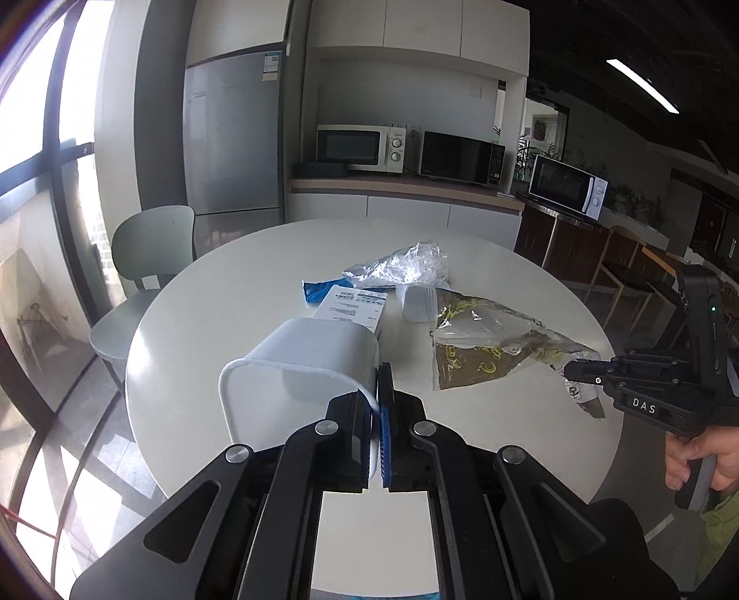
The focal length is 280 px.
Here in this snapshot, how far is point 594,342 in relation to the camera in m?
0.346

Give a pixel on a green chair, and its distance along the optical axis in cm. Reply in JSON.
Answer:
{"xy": [148, 259], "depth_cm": 82.9}

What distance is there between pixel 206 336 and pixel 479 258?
20.71 inches

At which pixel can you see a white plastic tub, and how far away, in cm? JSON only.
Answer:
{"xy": [305, 365], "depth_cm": 9.9}

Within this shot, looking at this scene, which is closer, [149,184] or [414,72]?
[149,184]

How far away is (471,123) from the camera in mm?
1463

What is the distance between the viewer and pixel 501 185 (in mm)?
1326

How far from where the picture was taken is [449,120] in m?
1.463

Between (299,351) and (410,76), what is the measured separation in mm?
1867

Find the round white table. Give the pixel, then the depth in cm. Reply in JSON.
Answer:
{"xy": [277, 259], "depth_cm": 50.9}

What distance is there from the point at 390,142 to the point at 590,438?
4.534 feet

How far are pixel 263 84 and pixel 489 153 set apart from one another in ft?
3.655

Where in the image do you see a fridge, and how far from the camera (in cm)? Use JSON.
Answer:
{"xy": [233, 139], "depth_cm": 98.1}

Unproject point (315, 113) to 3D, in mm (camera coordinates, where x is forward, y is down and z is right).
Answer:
(1378, -1136, -347)

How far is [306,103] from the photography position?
120.6cm

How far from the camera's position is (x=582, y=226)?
3.828ft

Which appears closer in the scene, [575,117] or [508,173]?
[508,173]

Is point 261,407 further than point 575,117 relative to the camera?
No

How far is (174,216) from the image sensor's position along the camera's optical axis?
0.793 meters

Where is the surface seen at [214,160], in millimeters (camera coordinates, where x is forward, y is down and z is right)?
(1017, -655, -726)

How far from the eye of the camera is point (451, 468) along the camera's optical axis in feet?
0.203

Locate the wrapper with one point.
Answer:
(490,346)
